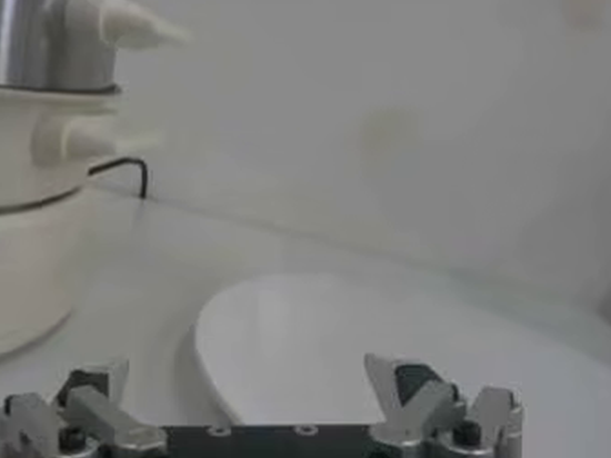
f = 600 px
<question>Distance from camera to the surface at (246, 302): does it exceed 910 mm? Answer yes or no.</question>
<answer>No.</answer>
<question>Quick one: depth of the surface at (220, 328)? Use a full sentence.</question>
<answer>The distance between the lens and the surface at (220, 328) is 376 mm.</answer>
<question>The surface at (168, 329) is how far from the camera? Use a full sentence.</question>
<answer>In this image, the depth of the surface at (168, 329) is roughly 404 mm.</answer>
